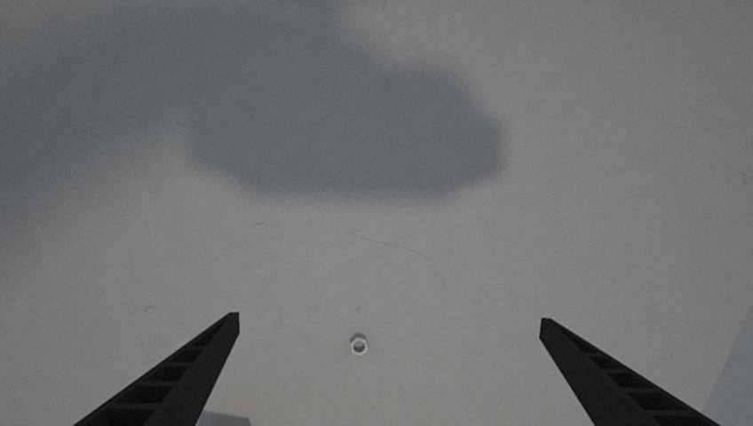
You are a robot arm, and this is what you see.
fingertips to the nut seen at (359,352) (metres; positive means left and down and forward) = [0.013, 0.072, 0.110]
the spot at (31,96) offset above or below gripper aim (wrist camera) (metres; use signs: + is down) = -0.077
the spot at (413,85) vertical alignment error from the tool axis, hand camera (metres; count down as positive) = -0.084
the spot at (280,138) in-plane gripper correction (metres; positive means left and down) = [0.064, -0.050]
